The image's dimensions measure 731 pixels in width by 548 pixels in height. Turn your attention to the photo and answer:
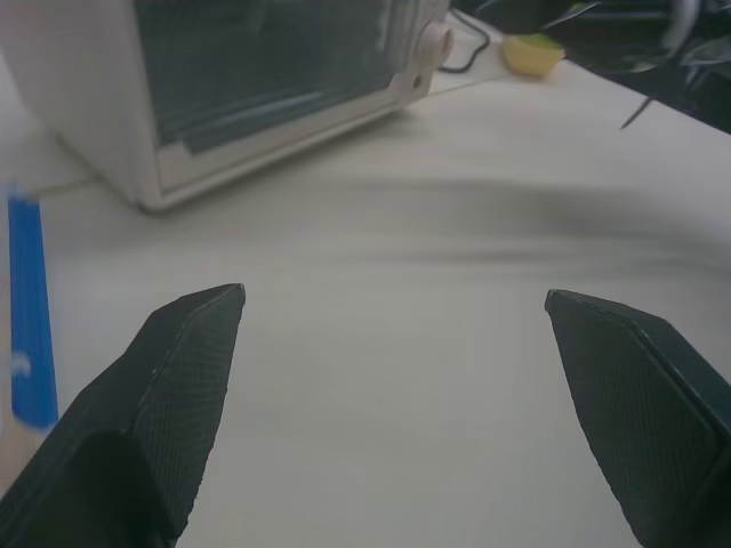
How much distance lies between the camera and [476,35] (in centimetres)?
62.1

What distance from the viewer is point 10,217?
0.852 ft

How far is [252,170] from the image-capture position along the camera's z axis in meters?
0.319

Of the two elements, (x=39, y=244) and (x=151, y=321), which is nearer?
(x=151, y=321)

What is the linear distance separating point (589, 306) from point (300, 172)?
0.966 ft

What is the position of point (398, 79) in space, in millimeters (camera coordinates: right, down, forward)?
(28, -167, 381)

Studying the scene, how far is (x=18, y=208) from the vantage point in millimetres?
263

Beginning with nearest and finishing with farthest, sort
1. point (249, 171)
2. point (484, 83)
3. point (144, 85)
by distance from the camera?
point (144, 85), point (249, 171), point (484, 83)

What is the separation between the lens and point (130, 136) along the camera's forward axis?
236mm

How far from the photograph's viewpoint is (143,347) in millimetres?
68

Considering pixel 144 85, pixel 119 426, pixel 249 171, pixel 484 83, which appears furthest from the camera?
pixel 484 83

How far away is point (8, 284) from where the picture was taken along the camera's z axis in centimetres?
23.6

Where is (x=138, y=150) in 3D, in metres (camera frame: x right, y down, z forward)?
(-0.122, -0.068, 0.241)

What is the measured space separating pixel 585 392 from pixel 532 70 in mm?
570

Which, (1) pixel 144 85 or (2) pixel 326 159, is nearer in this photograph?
(1) pixel 144 85

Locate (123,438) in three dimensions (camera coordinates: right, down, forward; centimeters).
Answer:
(-3.0, 2.1, 5.6)

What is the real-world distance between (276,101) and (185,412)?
0.269m

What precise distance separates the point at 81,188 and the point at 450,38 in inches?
12.75

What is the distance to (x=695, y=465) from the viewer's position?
0.197ft

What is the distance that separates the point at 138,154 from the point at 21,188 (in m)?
0.115

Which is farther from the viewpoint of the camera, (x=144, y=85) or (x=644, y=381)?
(x=144, y=85)

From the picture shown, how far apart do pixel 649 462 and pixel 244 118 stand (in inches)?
11.02

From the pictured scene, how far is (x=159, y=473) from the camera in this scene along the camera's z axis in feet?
0.203
